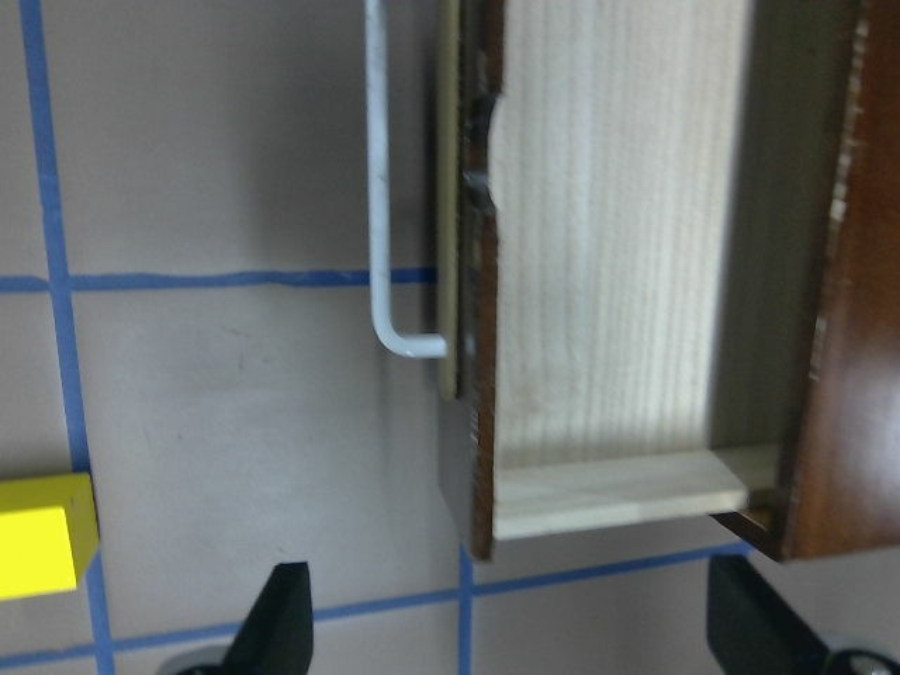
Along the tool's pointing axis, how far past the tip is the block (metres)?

0.178

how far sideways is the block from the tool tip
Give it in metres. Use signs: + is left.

0.229

